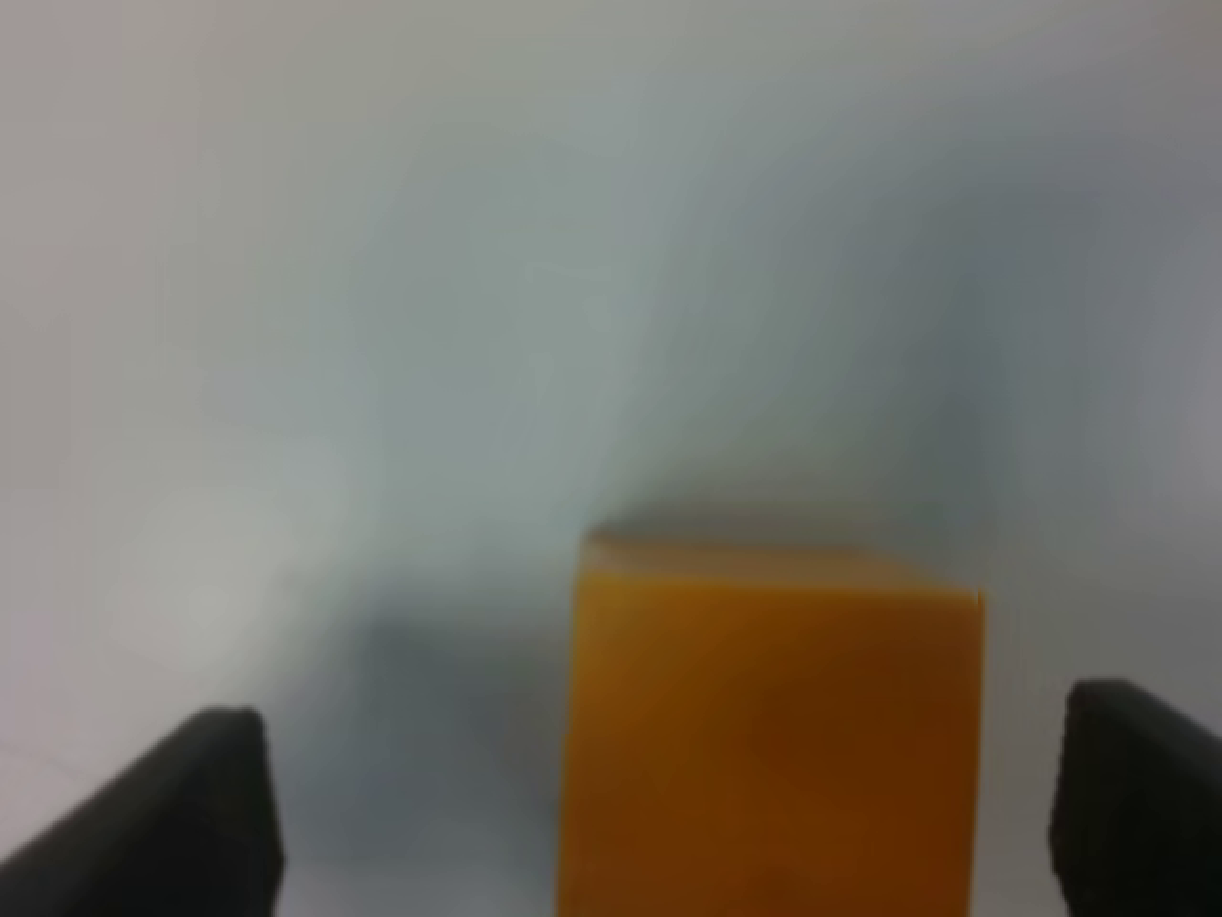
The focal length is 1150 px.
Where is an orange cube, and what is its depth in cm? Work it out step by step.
Pixel: (774, 734)
Opposite edges: (568, 725), (978, 748)
Span in pixels = √((978 - 568)² + (748 - 725)²) = 411 px
Actual span ≈ 3.8 cm
Depth = focal length · actual span / span in pixels = 1150 · 3.8 / 411 = 10.6 cm
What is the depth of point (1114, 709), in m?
0.115
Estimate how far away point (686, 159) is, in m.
0.146
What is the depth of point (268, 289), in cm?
14.6
